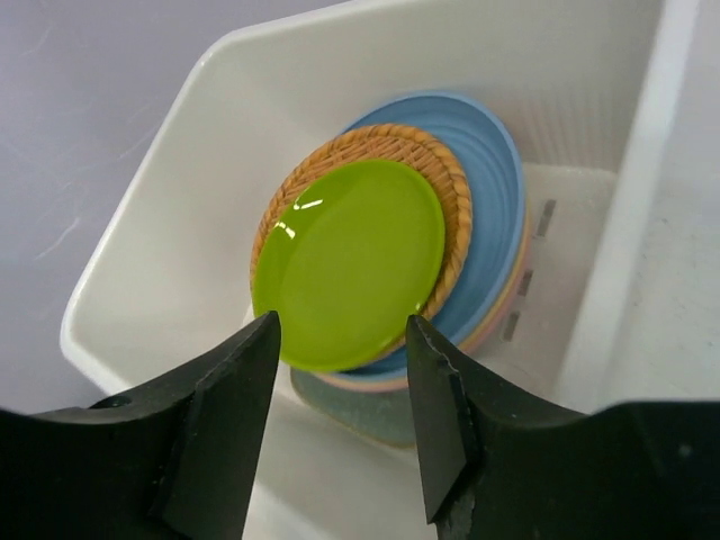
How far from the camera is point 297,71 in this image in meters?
0.347

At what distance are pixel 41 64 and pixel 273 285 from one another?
295 millimetres

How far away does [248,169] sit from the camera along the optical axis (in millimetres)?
418

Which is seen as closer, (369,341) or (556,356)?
(369,341)

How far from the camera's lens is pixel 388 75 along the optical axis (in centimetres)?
30.7

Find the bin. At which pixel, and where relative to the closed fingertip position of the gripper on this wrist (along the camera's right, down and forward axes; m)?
(158, 236), offset (-0.162, -0.050, 0.216)

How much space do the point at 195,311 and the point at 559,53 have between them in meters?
0.340

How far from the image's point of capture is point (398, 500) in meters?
0.223

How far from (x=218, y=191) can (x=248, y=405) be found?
32.8 centimetres

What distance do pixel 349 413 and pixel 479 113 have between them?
0.224 meters

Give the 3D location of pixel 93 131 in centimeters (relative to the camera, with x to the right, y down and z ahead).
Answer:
(-25.9, -14.1, 42.3)

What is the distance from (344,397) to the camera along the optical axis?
33.2 centimetres

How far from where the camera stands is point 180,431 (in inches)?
2.69

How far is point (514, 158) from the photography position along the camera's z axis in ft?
0.783

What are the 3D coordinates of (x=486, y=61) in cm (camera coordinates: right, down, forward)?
(7.5, -12.8, 26.0)

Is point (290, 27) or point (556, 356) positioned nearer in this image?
point (556, 356)

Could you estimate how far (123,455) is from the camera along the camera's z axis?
52 millimetres
